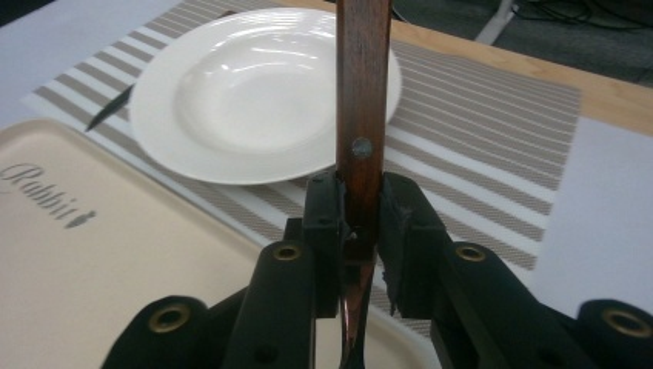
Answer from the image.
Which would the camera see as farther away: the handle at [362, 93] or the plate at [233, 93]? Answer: plate
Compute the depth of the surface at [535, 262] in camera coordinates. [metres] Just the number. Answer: 0.204
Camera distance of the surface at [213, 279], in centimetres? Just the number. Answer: 20.6
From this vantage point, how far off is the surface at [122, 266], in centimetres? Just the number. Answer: 21.3
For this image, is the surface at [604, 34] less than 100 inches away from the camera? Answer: Yep
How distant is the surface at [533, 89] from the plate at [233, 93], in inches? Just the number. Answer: 10.8
